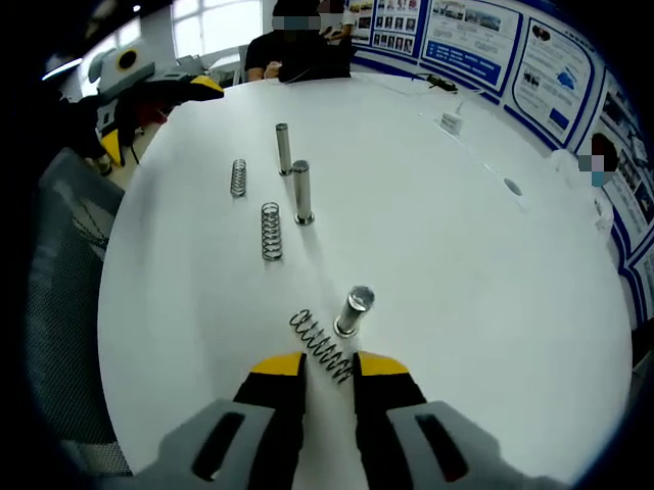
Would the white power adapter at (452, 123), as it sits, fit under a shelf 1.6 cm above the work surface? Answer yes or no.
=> No.
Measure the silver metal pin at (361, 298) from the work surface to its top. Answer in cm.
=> 5.8 cm.
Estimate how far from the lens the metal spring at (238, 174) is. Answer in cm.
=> 20.8 cm.
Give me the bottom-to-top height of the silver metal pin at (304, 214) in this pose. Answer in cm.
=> 5.8 cm.
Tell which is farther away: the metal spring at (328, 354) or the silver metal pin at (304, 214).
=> The silver metal pin.
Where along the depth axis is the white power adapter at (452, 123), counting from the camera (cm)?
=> 30.1 cm.
